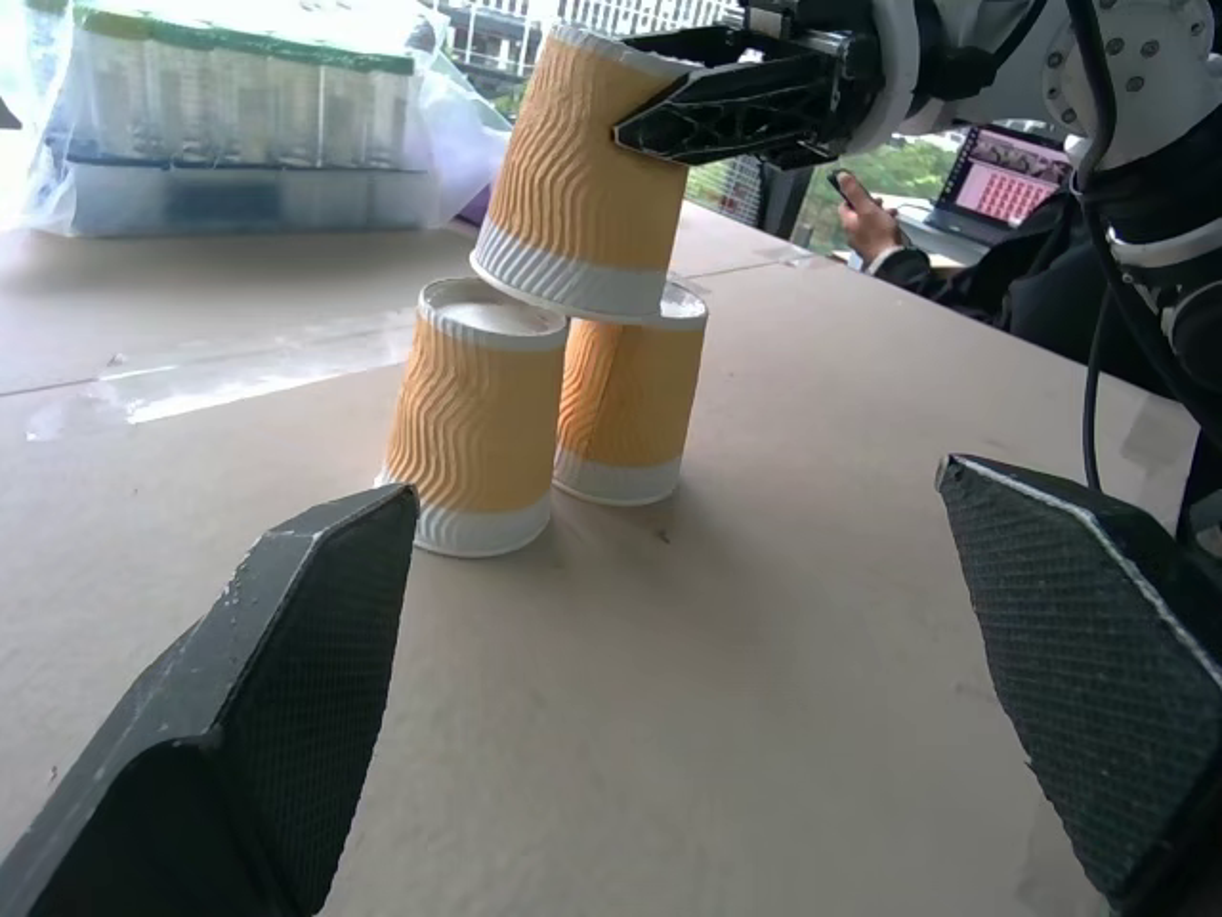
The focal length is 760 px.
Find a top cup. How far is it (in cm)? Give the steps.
Pixel: (583, 214)
Edge pixels: (556, 311), (643, 51)
Span in pixels = √((643 - 556)² + (311 - 51)²) = 274 px
Physical span ≈ 8.1 cm
Distance from the camera = focal length × physical span / span in pixels = 760 × 8.1 / 274 = 22.5 cm
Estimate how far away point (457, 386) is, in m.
0.252
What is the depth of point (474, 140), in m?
0.566
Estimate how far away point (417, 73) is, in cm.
51.3
